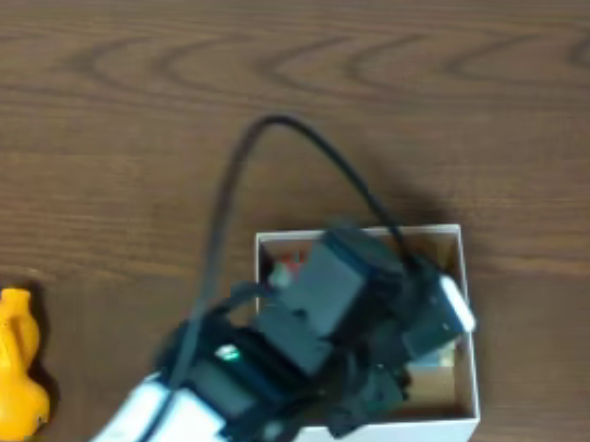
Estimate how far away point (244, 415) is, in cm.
50.9
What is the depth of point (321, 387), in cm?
60.1
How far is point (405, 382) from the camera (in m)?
0.677
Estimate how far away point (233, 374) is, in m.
0.522
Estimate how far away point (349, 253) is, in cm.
54.7
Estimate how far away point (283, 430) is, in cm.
52.3
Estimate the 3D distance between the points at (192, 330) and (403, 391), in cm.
18.5
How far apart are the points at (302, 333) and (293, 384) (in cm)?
4.3
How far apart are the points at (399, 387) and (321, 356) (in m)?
0.125
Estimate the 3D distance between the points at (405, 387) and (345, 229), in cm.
14.7
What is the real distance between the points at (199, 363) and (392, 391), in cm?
19.2
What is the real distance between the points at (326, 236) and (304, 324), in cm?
5.2
